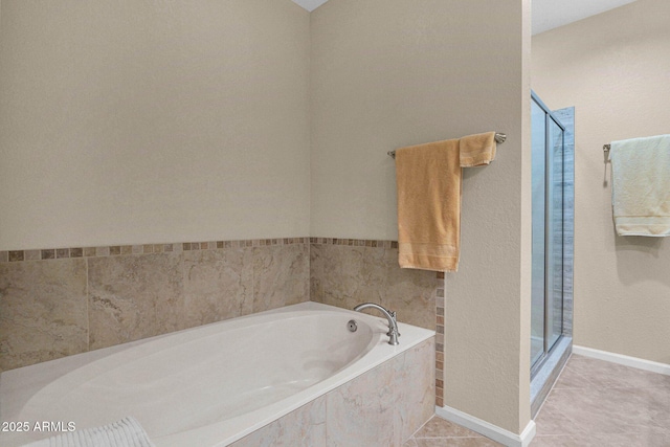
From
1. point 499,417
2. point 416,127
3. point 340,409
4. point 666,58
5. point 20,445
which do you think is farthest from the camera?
point 666,58

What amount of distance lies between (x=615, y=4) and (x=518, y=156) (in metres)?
2.00

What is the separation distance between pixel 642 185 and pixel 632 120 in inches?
19.1

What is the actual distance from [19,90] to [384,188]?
68.8 inches

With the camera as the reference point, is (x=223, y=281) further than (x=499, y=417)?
Yes

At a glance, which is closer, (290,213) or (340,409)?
(340,409)

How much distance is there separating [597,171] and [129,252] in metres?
3.19

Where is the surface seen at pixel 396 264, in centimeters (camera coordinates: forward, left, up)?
(198, -36, -24)

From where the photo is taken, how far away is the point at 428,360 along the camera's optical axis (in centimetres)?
176

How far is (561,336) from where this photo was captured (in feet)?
8.74

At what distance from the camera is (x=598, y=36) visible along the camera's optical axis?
255 centimetres

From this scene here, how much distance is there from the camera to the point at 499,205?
158cm

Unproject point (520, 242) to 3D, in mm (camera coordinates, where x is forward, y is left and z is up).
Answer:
(1527, -854, -87)

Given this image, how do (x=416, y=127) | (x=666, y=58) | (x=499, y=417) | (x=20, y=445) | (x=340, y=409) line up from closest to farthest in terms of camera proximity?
1. (x=20, y=445)
2. (x=340, y=409)
3. (x=499, y=417)
4. (x=416, y=127)
5. (x=666, y=58)

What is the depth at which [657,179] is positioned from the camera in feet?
7.38

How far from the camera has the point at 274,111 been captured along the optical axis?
225 cm

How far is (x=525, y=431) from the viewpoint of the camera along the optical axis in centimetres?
156

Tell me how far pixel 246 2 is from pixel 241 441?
2314mm

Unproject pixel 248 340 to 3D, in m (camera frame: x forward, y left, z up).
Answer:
(1.83, 0.48, -0.65)

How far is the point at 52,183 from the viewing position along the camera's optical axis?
4.56ft

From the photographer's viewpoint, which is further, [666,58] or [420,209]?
[666,58]

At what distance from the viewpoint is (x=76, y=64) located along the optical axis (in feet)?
4.73

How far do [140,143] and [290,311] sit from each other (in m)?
1.30
